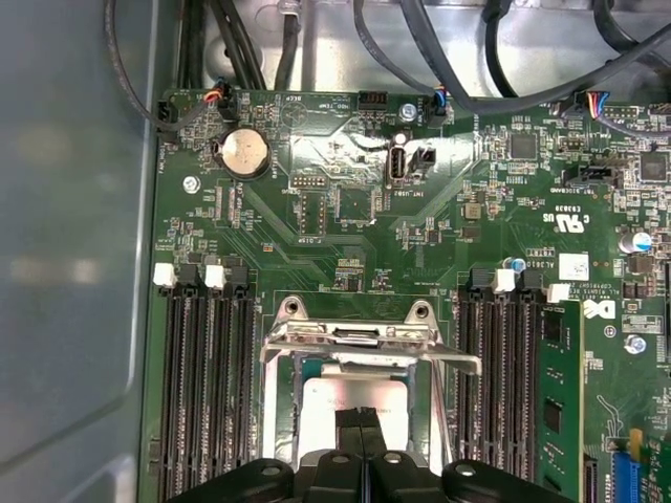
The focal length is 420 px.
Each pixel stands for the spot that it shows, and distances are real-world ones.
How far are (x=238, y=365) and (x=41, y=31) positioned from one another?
131mm

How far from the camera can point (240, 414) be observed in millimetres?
176

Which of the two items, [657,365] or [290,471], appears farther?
[657,365]

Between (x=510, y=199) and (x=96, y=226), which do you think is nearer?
(x=96, y=226)

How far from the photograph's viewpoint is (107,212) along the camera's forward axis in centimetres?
15.1

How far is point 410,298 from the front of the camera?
18.0cm

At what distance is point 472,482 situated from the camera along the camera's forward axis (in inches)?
3.72

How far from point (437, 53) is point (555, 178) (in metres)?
0.083

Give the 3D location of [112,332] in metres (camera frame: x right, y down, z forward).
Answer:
(-0.084, 0.029, 0.157)

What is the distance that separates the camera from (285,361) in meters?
0.176

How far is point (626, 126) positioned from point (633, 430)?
13.1 cm

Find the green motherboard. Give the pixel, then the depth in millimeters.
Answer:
[345, 241], 181 millimeters

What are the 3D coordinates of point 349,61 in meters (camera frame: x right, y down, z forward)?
(0.008, -0.094, 0.200)

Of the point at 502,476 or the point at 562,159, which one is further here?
the point at 562,159

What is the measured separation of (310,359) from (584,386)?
11.8 centimetres

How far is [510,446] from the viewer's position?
173 millimetres

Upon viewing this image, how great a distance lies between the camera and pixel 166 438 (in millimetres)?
174

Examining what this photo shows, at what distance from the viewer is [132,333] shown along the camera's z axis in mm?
171
